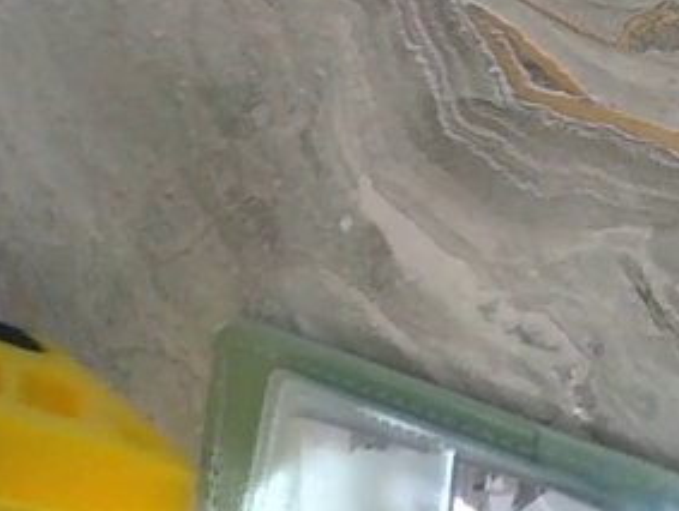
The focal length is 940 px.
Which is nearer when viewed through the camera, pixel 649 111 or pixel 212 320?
pixel 649 111

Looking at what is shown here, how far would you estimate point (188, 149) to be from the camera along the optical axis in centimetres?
16.9

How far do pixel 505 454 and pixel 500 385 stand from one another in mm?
11

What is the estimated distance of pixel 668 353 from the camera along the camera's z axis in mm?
129

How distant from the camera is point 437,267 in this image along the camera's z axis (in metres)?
0.15

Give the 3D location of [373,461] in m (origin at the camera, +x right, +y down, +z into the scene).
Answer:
(0.006, 0.034, 0.156)

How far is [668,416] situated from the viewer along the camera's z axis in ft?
0.43

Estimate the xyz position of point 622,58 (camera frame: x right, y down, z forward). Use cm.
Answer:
(3.9, -2.7, 12.8)

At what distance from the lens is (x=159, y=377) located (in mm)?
178

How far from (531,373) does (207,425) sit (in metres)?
0.06

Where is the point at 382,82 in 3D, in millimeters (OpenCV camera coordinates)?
(7, -27, 147)

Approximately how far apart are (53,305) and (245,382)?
0.162 ft

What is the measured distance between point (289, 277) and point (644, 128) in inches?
2.50

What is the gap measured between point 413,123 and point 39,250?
0.290ft

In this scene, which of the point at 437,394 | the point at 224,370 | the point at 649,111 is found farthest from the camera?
the point at 224,370

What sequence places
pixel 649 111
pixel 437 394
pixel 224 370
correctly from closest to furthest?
pixel 649 111
pixel 437 394
pixel 224 370

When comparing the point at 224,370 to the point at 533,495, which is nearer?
the point at 533,495

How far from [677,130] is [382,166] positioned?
0.149 ft

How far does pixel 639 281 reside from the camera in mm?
130

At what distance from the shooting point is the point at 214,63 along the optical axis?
16.4 centimetres

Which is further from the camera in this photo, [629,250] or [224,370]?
[224,370]

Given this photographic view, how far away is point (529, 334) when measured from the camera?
0.457 feet

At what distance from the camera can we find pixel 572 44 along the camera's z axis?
13.1 centimetres
